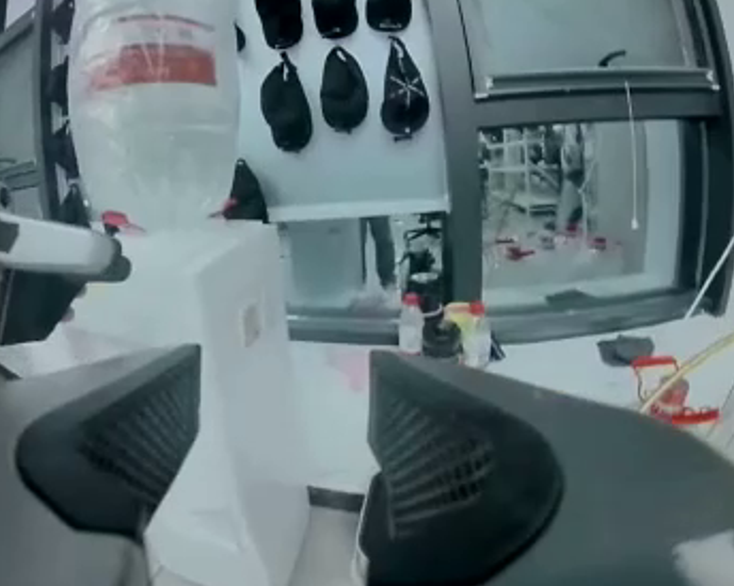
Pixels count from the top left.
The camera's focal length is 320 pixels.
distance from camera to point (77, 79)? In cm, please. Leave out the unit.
26.7
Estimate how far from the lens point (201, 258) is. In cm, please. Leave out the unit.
34.9
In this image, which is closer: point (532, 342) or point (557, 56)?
point (557, 56)
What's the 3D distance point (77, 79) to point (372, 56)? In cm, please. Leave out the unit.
77.0
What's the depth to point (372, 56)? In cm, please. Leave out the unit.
76.8
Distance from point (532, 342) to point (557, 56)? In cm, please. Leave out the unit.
80.9
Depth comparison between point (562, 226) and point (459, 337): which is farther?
point (562, 226)
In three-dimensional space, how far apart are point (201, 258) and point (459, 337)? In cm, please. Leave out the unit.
59.4
